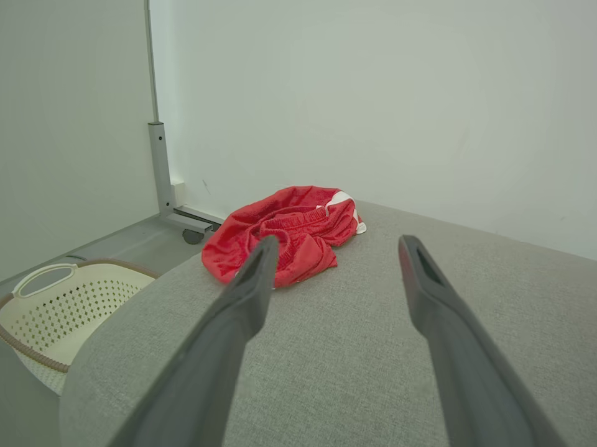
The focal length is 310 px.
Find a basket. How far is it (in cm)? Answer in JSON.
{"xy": [55, 311], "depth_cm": 60.4}
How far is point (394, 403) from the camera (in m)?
0.22
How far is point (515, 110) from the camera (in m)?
0.61
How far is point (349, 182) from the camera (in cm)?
80.9
